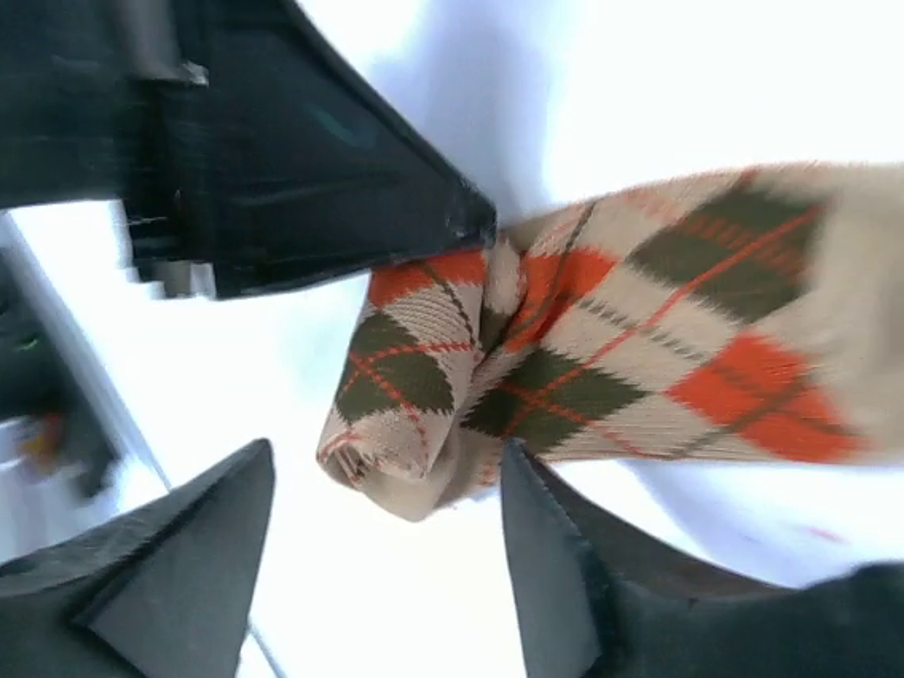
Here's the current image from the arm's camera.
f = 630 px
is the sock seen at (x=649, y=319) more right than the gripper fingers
yes

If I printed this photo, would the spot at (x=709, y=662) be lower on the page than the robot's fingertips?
yes

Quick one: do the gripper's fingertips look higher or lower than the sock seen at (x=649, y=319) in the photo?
lower

